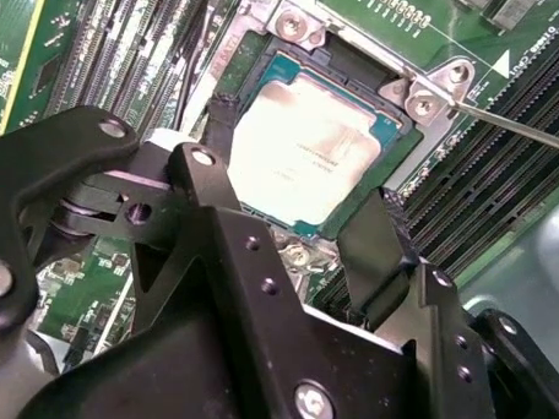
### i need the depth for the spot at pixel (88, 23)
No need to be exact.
Approx. 136 mm

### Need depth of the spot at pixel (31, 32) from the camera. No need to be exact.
Approx. 108 mm

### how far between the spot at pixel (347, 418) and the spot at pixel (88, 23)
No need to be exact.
Approx. 126 mm

